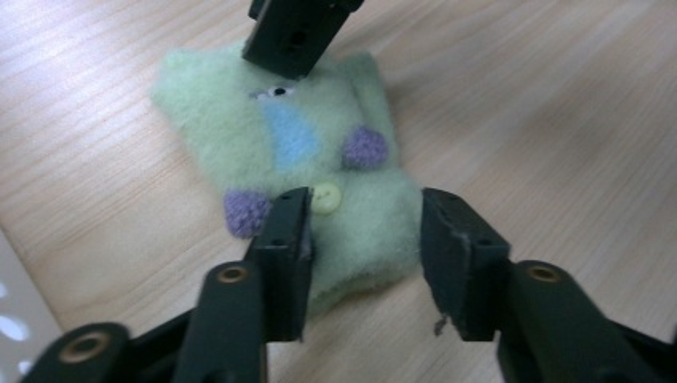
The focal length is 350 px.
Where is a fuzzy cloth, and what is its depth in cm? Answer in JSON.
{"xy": [280, 134], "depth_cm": 11.6}
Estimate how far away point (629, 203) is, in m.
0.128
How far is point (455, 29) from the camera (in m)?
0.168
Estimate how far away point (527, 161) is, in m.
0.136
